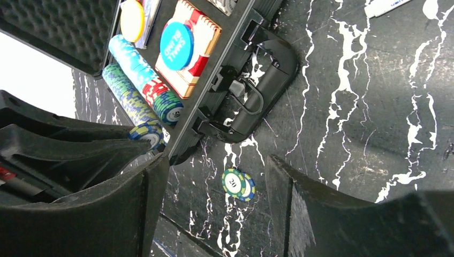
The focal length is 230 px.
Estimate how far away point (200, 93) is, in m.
0.266
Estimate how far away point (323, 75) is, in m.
0.228
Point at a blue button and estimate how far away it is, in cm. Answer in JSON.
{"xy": [177, 37], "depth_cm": 24.1}
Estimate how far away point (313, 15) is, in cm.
22.6
